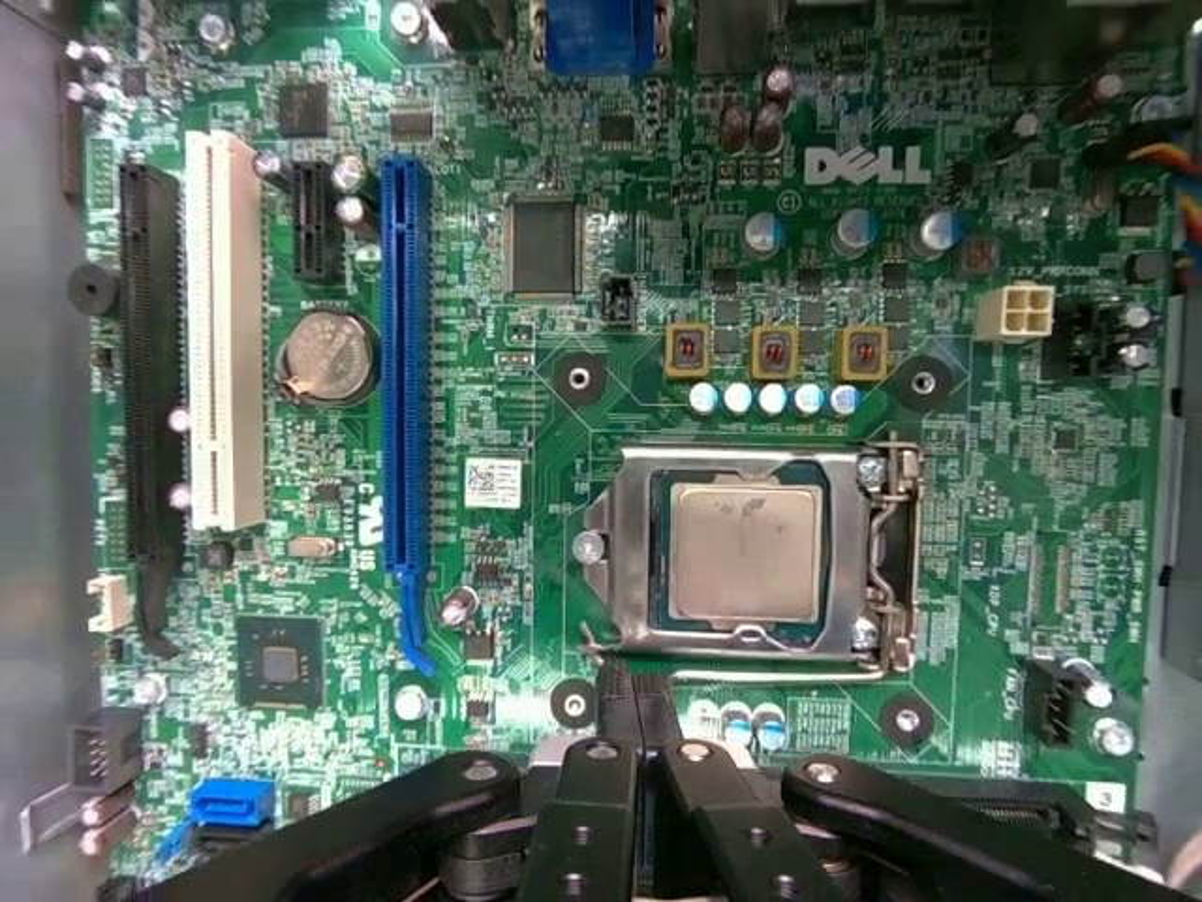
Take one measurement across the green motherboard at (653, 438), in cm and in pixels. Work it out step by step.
True size ≈ 24.6 cm
Edge pixels: (92, 438), (1159, 438)
Apparent size = 1159 − 92 = 1067 px
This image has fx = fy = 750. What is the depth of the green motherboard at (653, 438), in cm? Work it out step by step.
Distance = focal length × true size ÷ apparent size = 750 × 24.6 ÷ 1067 = 17.3 cm
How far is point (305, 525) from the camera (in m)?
0.178
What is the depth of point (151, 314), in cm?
16.9
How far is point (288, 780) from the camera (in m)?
0.184
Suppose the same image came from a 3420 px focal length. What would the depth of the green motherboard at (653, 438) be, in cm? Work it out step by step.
Distance = focal length × true size ÷ apparent size = 3420 × 24.6 ÷ 1067 = 78.8 cm
